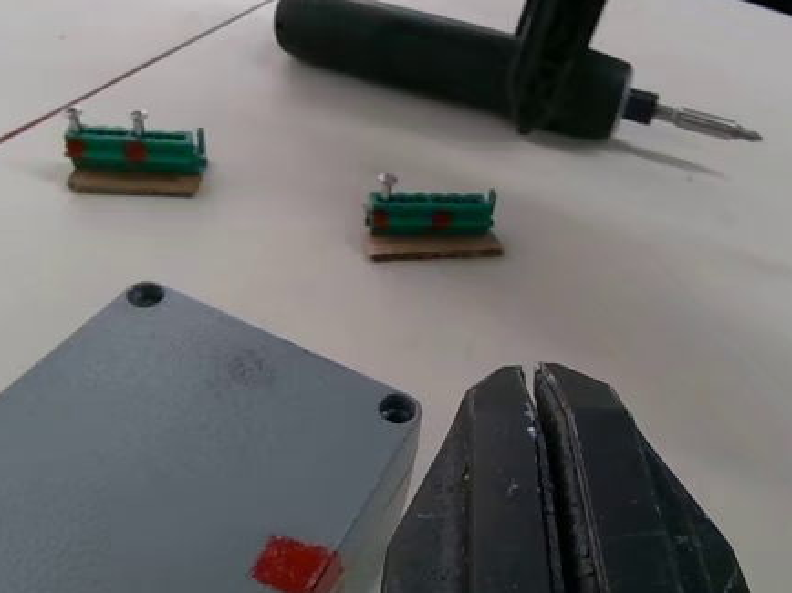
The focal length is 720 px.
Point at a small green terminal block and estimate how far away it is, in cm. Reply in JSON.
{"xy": [99, 148], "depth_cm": 25.4}
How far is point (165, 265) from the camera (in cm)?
23.9
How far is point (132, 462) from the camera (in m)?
0.127
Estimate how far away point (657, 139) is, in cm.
35.4
